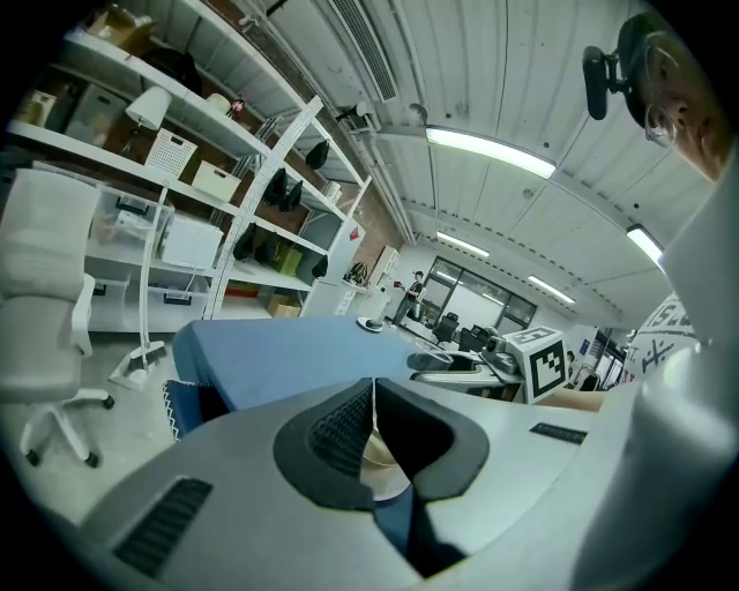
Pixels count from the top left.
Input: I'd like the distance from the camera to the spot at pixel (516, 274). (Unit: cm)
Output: 388.6
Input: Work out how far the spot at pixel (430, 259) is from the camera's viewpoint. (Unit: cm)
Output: 495.9
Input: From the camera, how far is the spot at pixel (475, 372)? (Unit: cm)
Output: 17.7
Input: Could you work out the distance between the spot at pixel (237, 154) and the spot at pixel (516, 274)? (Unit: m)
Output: 5.827
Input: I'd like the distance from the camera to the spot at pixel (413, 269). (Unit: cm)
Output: 510.6
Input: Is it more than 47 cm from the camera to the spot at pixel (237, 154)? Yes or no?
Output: yes
